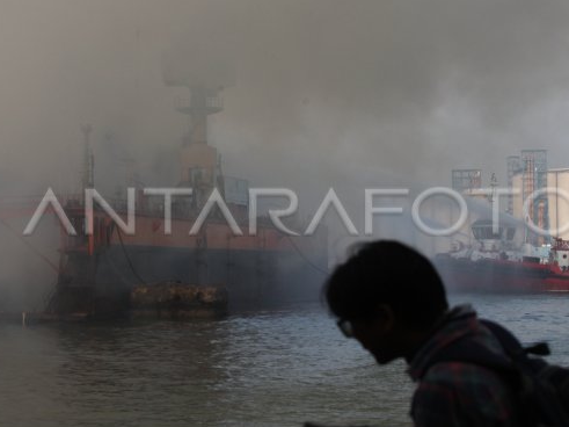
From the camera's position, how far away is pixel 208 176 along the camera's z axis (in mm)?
71420

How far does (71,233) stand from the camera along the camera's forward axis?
4409 centimetres

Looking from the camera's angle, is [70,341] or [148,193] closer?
[70,341]

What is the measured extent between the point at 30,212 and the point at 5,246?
24.9 feet

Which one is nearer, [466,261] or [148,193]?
[148,193]

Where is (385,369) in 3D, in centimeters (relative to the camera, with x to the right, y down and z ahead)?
(257, 397, 2331)

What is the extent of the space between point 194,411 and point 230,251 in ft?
135

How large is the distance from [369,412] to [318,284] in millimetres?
52452

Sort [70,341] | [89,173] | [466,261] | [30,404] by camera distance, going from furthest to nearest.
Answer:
[466,261], [89,173], [70,341], [30,404]

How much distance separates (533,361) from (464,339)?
0.27 m

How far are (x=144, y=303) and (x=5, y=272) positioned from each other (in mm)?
13089

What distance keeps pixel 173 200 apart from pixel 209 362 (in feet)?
136

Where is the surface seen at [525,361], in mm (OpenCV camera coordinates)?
(636, 390, 2408)

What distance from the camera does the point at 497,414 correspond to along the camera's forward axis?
2.25m

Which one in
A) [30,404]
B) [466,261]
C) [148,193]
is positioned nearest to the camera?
[30,404]

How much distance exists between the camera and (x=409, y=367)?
2449mm

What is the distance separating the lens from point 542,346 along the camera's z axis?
8.66 feet

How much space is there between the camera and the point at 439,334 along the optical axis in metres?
2.39

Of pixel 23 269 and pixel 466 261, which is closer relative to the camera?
pixel 23 269

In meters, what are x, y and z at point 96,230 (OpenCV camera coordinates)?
(-9.15, 0.82, 44.88)

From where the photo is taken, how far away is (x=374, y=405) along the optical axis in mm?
16543

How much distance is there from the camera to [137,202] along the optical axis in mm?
55503

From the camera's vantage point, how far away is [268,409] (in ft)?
53.5
